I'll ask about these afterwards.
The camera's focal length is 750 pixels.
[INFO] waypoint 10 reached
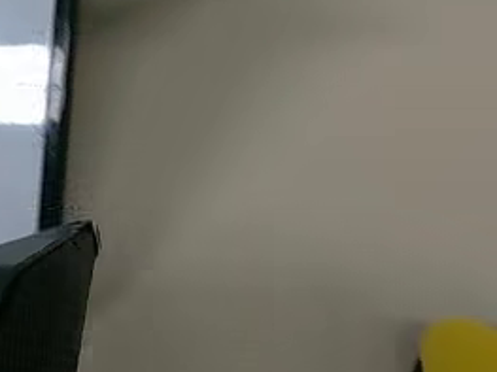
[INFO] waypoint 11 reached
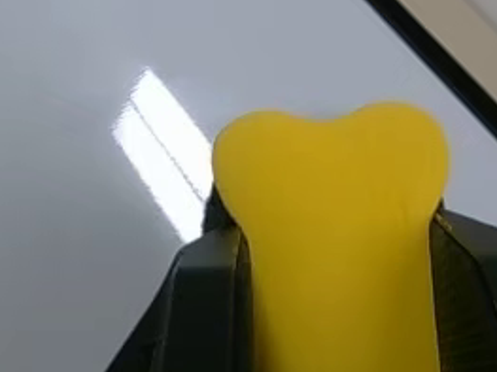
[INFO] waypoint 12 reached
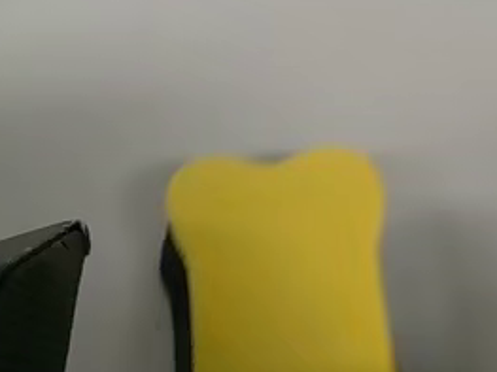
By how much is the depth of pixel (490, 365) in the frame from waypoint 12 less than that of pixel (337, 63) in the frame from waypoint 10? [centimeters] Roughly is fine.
8cm

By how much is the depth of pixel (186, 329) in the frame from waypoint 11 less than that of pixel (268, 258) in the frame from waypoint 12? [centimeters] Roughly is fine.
5cm

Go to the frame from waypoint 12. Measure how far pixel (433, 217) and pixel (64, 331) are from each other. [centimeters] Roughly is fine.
7cm

